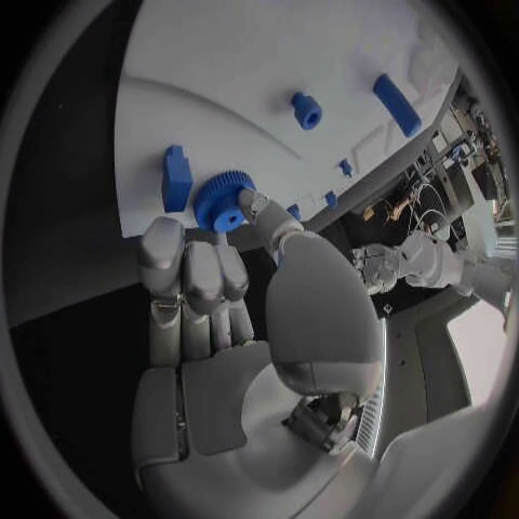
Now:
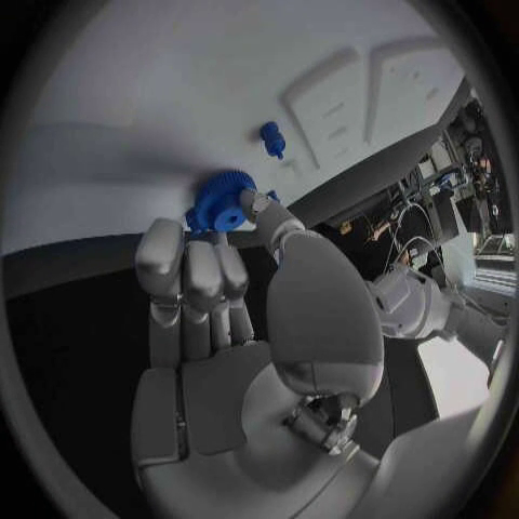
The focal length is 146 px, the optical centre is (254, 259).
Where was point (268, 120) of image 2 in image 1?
[343, 159]
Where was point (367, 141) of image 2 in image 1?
[384, 154]
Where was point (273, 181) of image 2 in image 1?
[333, 185]
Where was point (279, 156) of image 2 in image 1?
[349, 177]
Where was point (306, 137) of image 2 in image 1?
[356, 163]
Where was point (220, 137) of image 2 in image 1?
[324, 168]
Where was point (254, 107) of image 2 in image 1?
[341, 155]
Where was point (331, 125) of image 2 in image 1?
[367, 155]
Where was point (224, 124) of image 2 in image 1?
[328, 163]
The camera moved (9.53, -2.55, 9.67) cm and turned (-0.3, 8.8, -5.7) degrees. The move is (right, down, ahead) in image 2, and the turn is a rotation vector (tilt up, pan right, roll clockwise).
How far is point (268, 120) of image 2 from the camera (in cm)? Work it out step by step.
Same point in image 1: (343, 159)
Lens distortion: too large to triangulate
Depth ≈ 7.9 cm
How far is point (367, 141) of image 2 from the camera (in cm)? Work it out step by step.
Same point in image 1: (384, 154)
Lens distortion: too large to triangulate
Depth ≈ 11.6 cm
